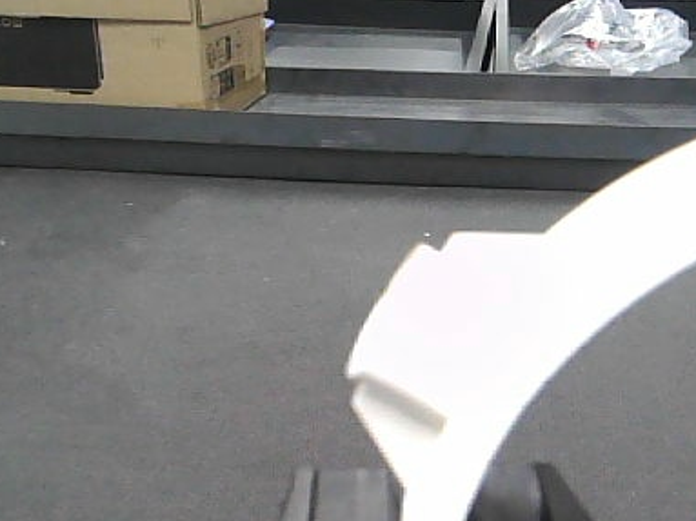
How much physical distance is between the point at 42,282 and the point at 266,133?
0.28 meters

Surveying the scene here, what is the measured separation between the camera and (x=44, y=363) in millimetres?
707

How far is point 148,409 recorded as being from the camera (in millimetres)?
651

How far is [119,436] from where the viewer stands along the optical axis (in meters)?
0.63

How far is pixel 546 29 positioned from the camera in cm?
164.9

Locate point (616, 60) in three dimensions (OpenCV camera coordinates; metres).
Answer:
(0.490, -0.366, 1.612)

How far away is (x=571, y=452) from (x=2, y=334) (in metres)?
0.46

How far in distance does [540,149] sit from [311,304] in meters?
0.32

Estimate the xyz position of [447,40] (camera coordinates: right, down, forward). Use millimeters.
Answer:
(203, -446, 1818)

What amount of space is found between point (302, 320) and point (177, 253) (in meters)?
0.17

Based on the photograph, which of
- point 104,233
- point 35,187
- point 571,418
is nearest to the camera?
point 571,418

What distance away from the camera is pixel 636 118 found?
1111 mm

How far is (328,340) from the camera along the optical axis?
0.72 m

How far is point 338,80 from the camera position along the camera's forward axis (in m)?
1.26

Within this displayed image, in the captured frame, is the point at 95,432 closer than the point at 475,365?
No

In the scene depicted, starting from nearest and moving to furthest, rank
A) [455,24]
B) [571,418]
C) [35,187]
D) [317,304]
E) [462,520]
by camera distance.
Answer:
[462,520] → [571,418] → [317,304] → [35,187] → [455,24]

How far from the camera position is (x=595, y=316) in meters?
0.09

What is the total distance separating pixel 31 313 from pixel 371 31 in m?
1.28

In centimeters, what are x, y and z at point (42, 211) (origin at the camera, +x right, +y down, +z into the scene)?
(-30.8, -4.9, 94.1)

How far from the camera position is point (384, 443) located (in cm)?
10.1

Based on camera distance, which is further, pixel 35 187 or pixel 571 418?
pixel 35 187

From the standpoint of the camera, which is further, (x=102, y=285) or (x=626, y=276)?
(x=102, y=285)

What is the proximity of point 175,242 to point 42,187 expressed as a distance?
209 mm
